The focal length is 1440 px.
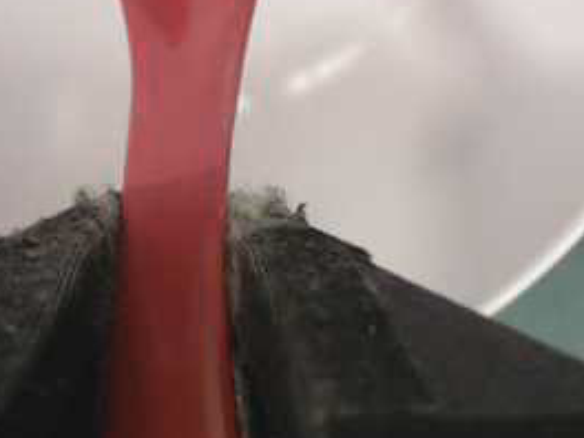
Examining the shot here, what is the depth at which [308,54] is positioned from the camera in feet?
0.773

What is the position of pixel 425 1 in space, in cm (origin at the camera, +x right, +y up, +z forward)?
(2.1, 3.4, 22.6)

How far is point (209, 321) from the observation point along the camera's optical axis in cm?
15.3

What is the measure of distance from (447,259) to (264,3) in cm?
5.9

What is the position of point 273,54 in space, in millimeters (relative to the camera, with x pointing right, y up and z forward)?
(-3, 27, 238)

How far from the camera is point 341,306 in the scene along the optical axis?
0.355 feet

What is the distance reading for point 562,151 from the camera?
195 millimetres

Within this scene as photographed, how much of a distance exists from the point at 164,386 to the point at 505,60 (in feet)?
0.278

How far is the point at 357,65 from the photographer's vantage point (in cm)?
23.2

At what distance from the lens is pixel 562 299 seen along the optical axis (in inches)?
10.47

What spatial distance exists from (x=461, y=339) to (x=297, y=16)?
0.467 feet

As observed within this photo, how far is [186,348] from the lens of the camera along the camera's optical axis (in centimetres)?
15.2

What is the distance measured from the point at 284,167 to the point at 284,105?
11mm

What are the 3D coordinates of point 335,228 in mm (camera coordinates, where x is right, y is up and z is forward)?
(7, -1, 222)

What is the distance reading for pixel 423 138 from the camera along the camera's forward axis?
21.9 cm

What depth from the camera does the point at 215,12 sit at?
0.163 metres
